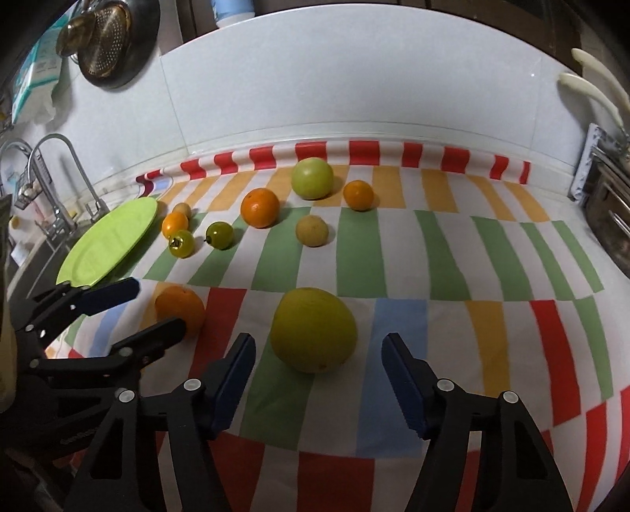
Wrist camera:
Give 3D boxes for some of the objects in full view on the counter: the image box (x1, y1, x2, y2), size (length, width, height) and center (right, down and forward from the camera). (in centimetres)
- yellow-green pomelo: [270, 288, 357, 373], [4.3, 3.9, 4.4], [0.1, 4.8, 13.0] cm

